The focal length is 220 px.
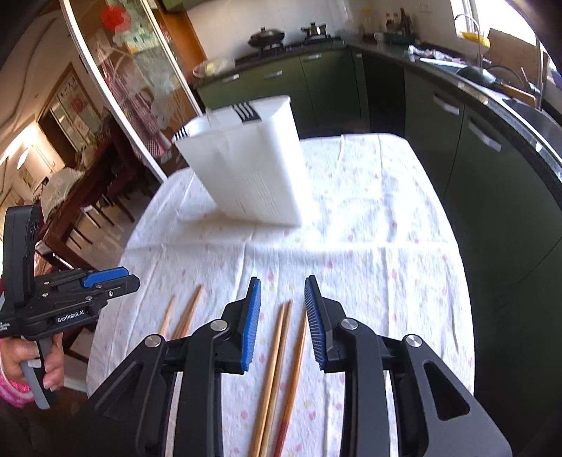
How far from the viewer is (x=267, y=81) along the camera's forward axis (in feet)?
4.602

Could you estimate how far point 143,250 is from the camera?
366 mm

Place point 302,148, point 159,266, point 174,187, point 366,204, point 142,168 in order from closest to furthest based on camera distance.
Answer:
point 366,204 → point 159,266 → point 302,148 → point 174,187 → point 142,168

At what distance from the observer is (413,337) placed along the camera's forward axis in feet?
0.216

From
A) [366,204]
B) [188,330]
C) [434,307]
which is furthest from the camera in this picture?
[366,204]

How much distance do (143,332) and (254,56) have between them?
2098 mm

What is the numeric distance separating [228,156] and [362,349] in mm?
213

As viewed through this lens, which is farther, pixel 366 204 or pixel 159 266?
pixel 159 266

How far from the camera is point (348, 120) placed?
1.669 meters

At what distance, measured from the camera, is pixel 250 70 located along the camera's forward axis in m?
1.321

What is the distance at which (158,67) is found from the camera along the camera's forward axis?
100.1 centimetres

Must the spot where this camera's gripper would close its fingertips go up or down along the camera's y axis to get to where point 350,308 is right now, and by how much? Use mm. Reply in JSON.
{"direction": "down", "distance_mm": 44}

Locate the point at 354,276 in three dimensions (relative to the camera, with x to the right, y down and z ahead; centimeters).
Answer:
(8.4, 4.9, 22.9)

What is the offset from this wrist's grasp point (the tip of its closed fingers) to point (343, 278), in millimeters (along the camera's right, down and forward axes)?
(71, 15, 102)

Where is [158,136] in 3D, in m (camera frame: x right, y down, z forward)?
(-0.755, -0.596, 1.103)

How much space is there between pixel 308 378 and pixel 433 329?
0.450ft

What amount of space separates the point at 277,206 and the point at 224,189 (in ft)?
0.242

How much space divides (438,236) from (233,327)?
0.855 feet

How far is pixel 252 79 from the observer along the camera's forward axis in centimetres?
139.0

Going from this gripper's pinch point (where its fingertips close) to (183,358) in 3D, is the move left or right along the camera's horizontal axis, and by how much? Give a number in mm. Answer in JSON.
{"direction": "left", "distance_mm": 36}

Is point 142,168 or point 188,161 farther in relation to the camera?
point 142,168

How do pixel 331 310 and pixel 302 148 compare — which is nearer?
pixel 331 310

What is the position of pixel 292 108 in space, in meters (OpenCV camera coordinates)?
(0.110, -1.041, 1.605)

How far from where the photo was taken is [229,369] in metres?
0.064

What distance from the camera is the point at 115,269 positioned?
0.197 m

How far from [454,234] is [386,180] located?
50.6cm

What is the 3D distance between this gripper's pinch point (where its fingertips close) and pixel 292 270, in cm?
12.7
